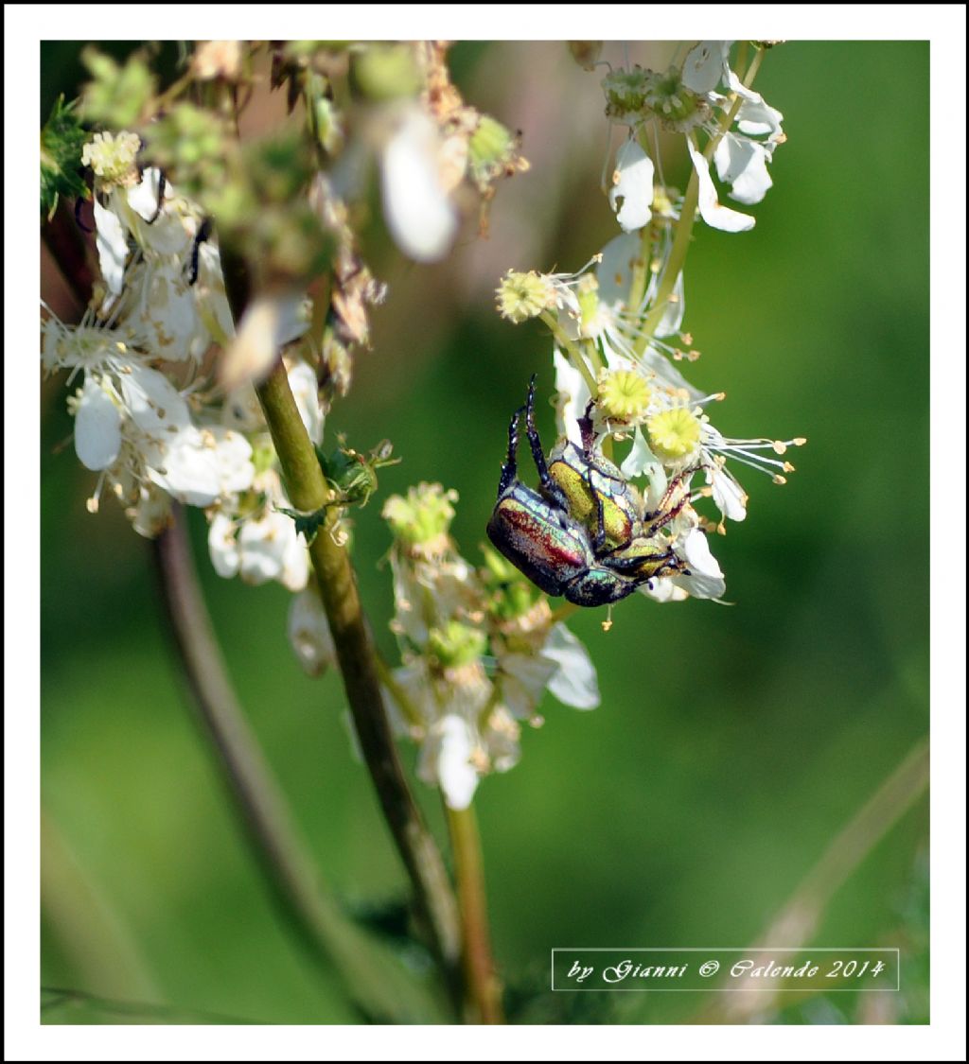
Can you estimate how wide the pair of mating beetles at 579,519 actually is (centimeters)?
That'd be about 0.8 centimeters.
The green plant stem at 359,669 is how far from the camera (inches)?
I'd say 3.8 inches.
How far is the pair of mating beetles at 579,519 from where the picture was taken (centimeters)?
The pair of mating beetles at 579,519 sits about 9.8 centimeters away.
